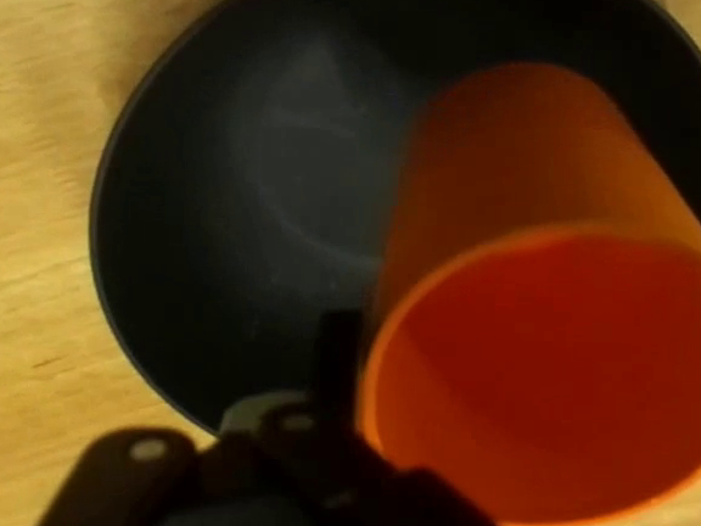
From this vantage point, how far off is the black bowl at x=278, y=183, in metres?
Approx. 0.285 m.
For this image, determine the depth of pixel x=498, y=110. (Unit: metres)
Approx. 0.177 m.
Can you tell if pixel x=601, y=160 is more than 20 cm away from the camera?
No.
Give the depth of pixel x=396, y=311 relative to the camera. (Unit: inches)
Approx. 5.2 in.
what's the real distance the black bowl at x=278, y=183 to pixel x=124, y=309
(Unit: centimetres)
Approx. 6.8 cm.
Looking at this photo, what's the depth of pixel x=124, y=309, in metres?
Approx. 0.242 m.
